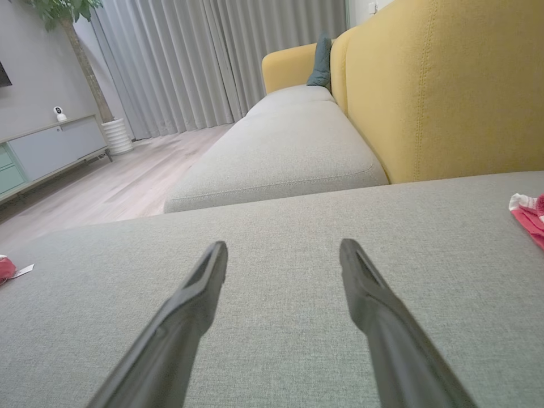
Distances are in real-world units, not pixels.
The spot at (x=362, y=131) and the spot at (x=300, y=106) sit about 52 cm from each other.
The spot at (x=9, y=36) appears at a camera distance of 249 cm.
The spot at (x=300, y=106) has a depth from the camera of 141 cm.
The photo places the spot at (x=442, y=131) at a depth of 50 cm.
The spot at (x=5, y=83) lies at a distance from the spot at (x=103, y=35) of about 165 cm.
